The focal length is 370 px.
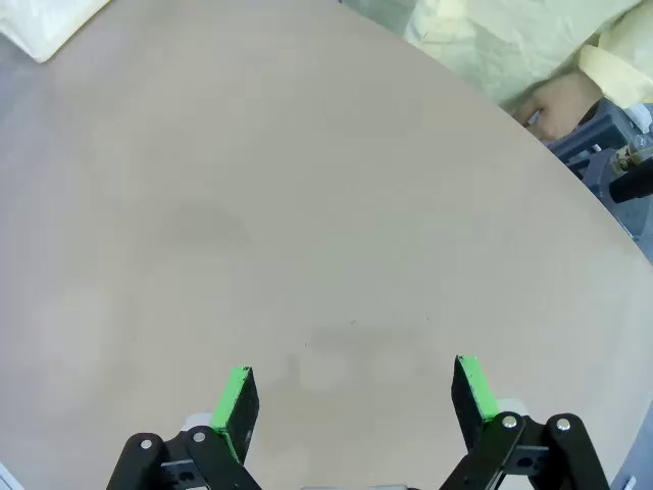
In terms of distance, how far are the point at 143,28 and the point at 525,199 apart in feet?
1.36

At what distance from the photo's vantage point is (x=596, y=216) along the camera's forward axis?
285 millimetres

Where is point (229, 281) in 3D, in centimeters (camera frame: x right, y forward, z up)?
(-6.6, 27.3, -1.9)

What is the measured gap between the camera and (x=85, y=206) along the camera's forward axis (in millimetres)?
281

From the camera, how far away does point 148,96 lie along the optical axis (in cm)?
29.8

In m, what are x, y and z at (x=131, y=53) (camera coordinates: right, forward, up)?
(-0.190, 0.306, 0.206)

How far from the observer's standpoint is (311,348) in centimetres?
26.6

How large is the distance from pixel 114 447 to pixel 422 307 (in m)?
0.27

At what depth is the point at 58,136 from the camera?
0.959 feet

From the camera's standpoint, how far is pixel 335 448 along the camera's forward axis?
25.5 centimetres

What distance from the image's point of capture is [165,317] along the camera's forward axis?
267mm

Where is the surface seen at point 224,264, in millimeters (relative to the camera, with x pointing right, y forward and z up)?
(-70, 274, -7)

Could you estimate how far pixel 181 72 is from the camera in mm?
301

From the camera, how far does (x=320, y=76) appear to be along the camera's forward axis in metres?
0.30

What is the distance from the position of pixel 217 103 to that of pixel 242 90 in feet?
0.08

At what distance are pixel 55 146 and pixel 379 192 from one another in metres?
0.31

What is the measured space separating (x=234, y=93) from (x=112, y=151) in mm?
121

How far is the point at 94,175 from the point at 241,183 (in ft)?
0.46
